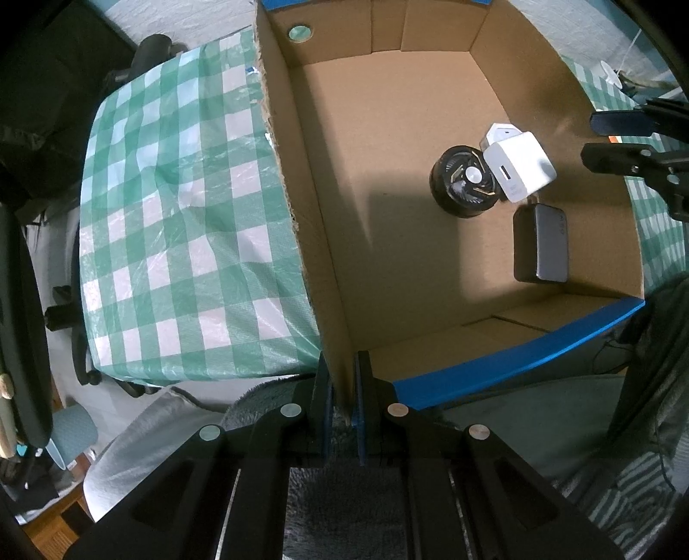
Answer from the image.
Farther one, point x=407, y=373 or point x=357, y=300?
point x=357, y=300
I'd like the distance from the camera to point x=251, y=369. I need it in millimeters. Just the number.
224
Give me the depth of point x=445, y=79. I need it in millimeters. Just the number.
202
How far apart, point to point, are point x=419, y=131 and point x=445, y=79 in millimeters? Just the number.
90
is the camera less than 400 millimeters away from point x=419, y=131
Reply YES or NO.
YES.
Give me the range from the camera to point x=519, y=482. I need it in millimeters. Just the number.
44
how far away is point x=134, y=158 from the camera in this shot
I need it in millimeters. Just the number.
216
